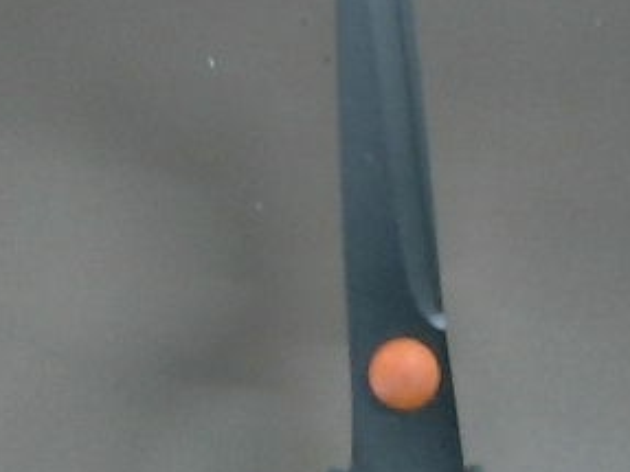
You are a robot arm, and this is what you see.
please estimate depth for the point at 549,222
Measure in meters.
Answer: 0.208 meters
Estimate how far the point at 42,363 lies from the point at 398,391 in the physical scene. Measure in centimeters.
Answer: 9.3 centimeters
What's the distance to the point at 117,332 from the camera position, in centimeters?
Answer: 20.7 centimeters
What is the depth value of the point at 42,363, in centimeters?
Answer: 20.7 centimeters
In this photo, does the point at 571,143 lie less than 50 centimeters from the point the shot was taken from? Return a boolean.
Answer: true
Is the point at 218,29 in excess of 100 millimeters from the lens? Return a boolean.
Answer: true
